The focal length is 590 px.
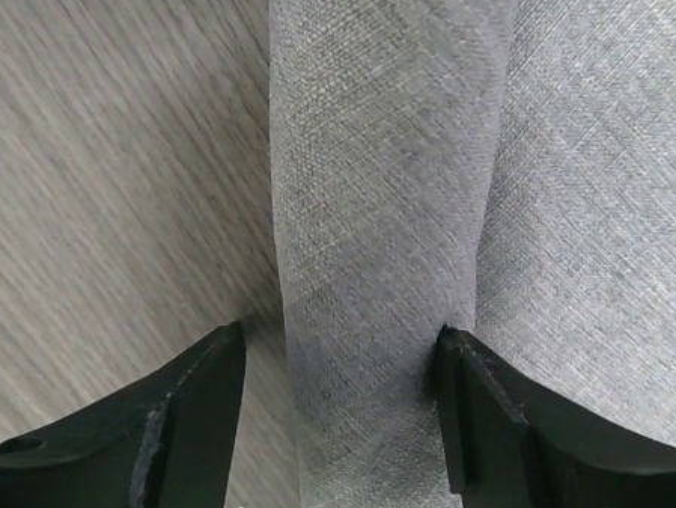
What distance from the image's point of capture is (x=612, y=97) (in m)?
0.143

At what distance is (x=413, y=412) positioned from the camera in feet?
0.475

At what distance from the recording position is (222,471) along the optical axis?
0.123 m

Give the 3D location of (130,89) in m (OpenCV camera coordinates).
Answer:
(-0.046, -0.036, 0.133)

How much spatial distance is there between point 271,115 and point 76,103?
4.5 centimetres

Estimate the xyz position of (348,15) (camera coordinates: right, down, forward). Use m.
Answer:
(0.002, -0.046, 0.116)

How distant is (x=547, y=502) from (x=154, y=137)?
0.110 m

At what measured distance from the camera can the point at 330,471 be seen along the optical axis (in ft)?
0.489

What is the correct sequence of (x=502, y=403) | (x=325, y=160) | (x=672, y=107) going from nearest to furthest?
1. (x=502, y=403)
2. (x=325, y=160)
3. (x=672, y=107)

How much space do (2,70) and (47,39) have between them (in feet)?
0.040

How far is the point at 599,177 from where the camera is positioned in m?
0.149

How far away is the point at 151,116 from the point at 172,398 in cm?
6.9

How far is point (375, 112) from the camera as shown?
12.1 centimetres

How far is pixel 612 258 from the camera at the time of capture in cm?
15.6

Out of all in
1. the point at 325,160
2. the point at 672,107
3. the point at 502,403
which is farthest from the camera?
the point at 672,107

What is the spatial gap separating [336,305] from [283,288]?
1.3 cm

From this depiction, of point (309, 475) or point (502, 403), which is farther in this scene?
point (309, 475)

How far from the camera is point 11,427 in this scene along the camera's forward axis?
15.7 centimetres

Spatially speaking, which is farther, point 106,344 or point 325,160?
point 106,344

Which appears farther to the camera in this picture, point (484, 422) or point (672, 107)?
point (672, 107)

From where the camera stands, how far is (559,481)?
6.7 cm

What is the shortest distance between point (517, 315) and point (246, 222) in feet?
0.251

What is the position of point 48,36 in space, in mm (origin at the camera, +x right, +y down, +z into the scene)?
(-62, -46, 128)
